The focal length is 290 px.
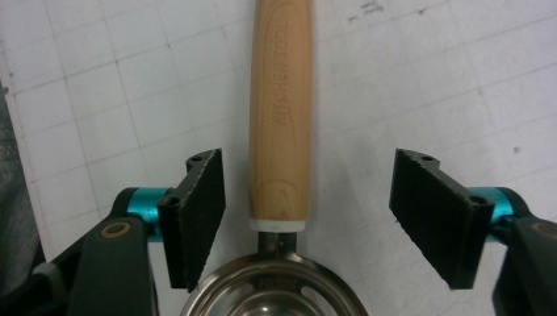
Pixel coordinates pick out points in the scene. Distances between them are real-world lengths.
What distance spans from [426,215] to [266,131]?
0.180 feet

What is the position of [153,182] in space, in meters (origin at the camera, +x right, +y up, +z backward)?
(-0.052, -0.010, -0.119)

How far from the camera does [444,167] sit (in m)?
0.114

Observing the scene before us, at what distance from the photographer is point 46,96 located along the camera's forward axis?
12.2 centimetres

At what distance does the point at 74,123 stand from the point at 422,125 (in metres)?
0.146

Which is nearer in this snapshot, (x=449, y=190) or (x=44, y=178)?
(x=449, y=190)

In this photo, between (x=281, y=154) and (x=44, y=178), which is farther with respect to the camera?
(x=44, y=178)

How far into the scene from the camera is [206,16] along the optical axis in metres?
0.122

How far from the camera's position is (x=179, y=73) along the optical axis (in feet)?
0.396

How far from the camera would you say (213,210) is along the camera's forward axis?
0.084 meters

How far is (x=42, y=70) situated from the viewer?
0.123 metres

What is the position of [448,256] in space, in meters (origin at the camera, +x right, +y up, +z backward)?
(0.041, -0.024, -0.069)

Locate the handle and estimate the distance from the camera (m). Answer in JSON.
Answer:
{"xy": [281, 112], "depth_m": 0.098}

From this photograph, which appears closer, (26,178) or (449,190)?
(449,190)

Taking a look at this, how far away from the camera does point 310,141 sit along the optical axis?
0.345ft

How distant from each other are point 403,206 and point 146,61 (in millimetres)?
115

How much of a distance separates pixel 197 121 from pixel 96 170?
48 mm

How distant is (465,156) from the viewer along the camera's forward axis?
11.4 cm
